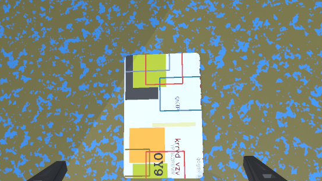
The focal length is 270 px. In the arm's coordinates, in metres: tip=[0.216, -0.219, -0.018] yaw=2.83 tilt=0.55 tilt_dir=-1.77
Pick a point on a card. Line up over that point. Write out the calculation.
Card: pixel (163, 117)
Where the gripper would land: (166, 153)
Error right in the picture ≈ -0.002 m
Error up in the picture ≈ 0.025 m
Picture right, in the arm's axes = (cos(yaw), sin(yaw)) = (cos(2.83), sin(2.83)) = (-0.952, 0.307)
Picture up, in the arm's axes = (-sin(yaw), cos(yaw)) = (-0.307, -0.952)
Move = error right × picture right + error up × picture up = -0.002 × (-0.952, 0.307) + 0.025 × (-0.307, -0.952) = (-0.006, -0.024) m
New position = tip + move = (0.216, -0.219) + (-0.006, -0.024) = (0.210, -0.243) m
Distance to move = √((-0.006)² + (-0.024)²) = 0.025 m
Lined up to begin with (within 0.02 m)? 0.025 ≥ 0.02, so no
